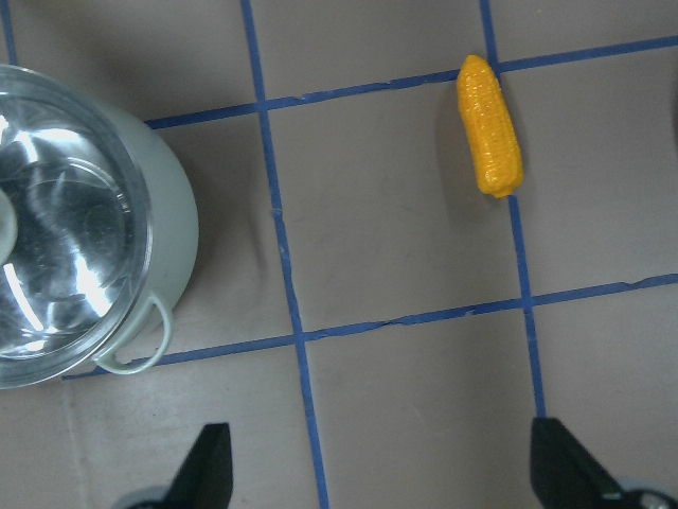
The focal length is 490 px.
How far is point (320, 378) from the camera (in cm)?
50.1
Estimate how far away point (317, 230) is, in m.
0.494
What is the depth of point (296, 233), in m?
0.494
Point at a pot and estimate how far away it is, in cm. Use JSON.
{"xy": [100, 216], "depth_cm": 46.1}
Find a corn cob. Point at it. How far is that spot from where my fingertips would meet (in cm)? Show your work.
Where the fingertips would meet: at (378, 435), depth ≈ 16.0 cm
Corn cob: at (495, 151), depth ≈ 45.1 cm
Ahead = object depth - fingertip depth = 45.1 - 16.0 = 29.1 cm
Right of the fingertips ≈ 12.7 cm
Down from the fingertips ≈ -15.2 cm
Distance = sqrt(ahead^2 + right^2 + down^2) = sqrt(29.1^2 + 12.7^2 + (-15.2)^2) = 35.2 cm
